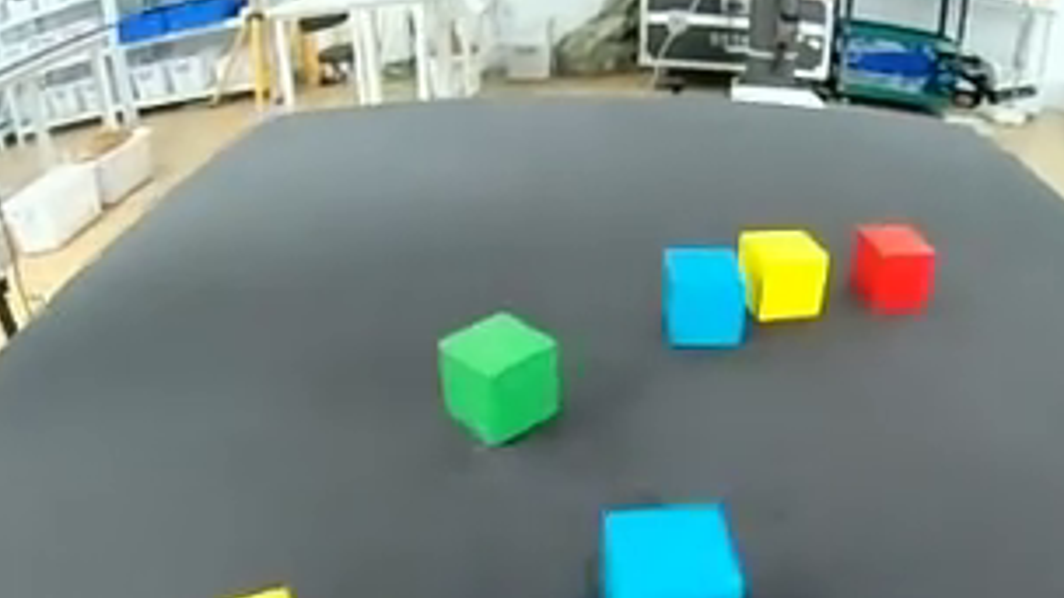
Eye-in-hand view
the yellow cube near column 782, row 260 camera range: 0.307 meters
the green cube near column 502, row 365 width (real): 0.044 meters
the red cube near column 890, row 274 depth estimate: 0.319 meters
